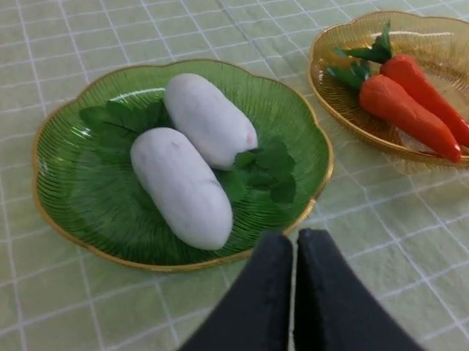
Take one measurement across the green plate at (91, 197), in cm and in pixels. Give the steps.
True span ≈ 24.4 cm
Edges: (33, 182), (331, 149)
Span in the image = √((331 − 33)² + (182 − 149)²) = 300 px
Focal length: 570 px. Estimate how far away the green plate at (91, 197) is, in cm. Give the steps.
Distance = focal length × true span ÷ span in the image = 570 × 24.4 ÷ 300 = 46.4 cm
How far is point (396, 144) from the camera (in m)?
0.51
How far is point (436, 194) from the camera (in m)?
0.52
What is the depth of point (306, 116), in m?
0.53
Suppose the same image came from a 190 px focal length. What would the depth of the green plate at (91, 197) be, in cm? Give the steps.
Distance = focal length × true span ÷ span in the image = 190 × 24.4 ÷ 300 = 15.5 cm
